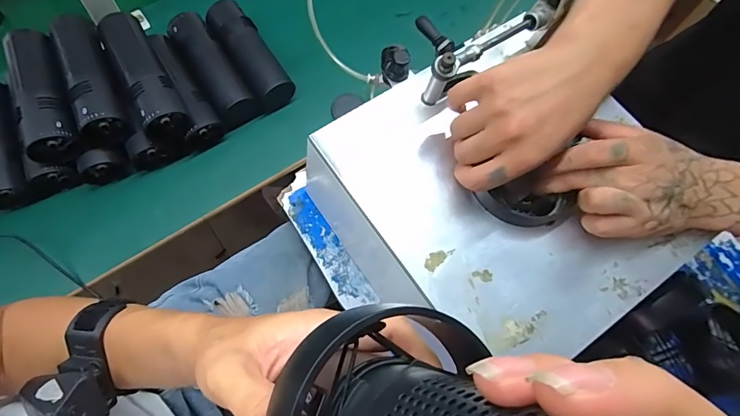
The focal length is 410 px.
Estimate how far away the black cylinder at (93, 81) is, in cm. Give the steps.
Edges: (67, 14), (111, 146)
Physical span ≈ 17.1 cm
Span in pixels = √((111 − 67)² + (146 − 14)²) = 139 px
Depth = focal length × physical span ÷ span in pixels = 410 × 17.1 ÷ 139 = 50.4 cm
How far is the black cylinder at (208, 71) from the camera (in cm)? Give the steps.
Edges: (177, 15), (245, 122)
Physical span ≈ 17.5 cm
Span in pixels = √((245 − 177)² + (122 − 15)²) = 127 px
Depth = focal length × physical span ÷ span in pixels = 410 × 17.5 ÷ 127 = 56.5 cm
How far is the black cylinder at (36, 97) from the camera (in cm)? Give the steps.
Edges: (22, 29), (58, 165)
Physical span ≈ 16.9 cm
Span in pixels = √((58 − 22)² + (165 − 29)²) = 141 px
Depth = focal length × physical span ÷ span in pixels = 410 × 16.9 ÷ 141 = 49.1 cm
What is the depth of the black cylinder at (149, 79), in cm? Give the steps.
Edges: (112, 14), (177, 145)
Physical span ≈ 18.3 cm
Span in pixels = √((177 − 112)² + (145 − 14)²) = 146 px
Depth = focal length × physical span ÷ span in pixels = 410 × 18.3 ÷ 146 = 51.4 cm
